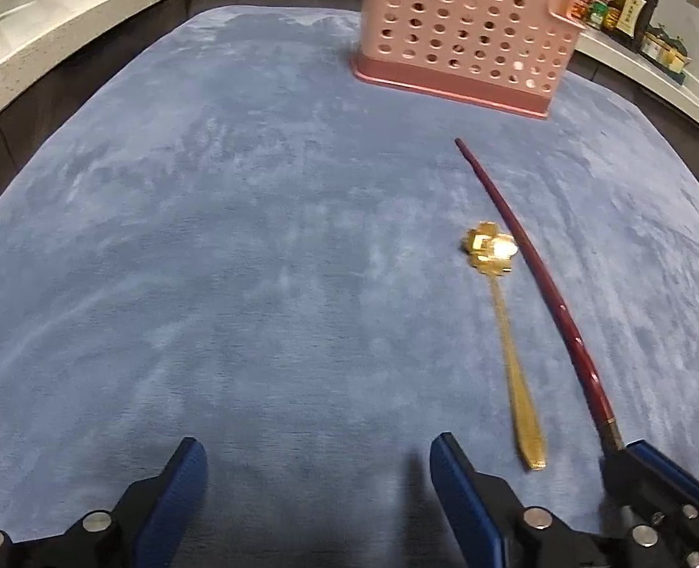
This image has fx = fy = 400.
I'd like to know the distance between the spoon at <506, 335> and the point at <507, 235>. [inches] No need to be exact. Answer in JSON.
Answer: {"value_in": 2}
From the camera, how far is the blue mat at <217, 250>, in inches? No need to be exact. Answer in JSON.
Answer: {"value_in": 7}
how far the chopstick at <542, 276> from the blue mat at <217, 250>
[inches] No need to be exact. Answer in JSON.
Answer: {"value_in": 6}
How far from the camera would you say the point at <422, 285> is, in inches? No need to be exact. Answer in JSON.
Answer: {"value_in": 7}
